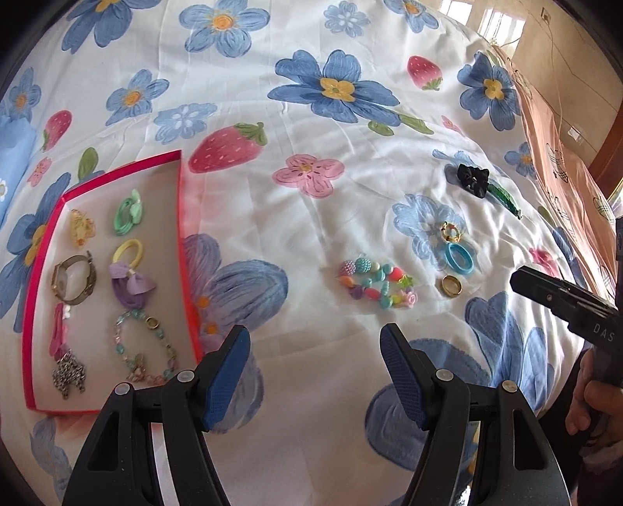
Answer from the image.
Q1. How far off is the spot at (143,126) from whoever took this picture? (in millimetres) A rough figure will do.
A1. Roughly 276 millimeters from the viewpoint.

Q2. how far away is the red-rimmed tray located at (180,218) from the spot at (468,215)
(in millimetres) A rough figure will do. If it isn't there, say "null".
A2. It comes to 341 millimeters.

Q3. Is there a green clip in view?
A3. Yes

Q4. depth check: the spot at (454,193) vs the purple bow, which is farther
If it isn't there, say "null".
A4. The spot at (454,193), by depth.

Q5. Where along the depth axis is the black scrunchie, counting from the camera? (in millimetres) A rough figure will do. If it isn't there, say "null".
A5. I'd say 300 millimeters.

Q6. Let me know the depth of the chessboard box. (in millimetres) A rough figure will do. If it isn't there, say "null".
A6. null

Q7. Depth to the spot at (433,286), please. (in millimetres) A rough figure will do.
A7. The spot at (433,286) sits about 202 millimeters away.

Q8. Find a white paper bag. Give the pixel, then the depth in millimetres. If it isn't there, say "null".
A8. null

